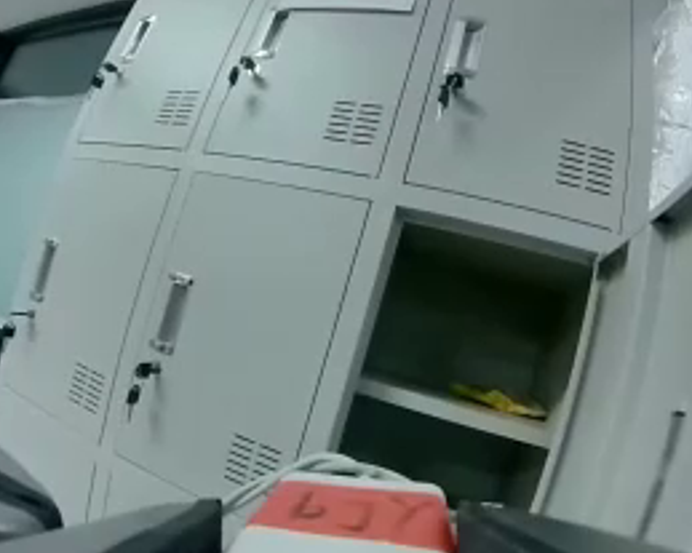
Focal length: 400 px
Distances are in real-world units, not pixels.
<question>From pixel (289, 442), how far is pixel (108, 172)?</question>
<answer>51.5 centimeters</answer>
<question>From pixel (687, 255), how far is pixel (431, 124)?</question>
<answer>33.8 centimeters</answer>
<question>From pixel (14, 249), how far is pixel (434, 551)?</question>
<answer>250.7 centimeters</answer>
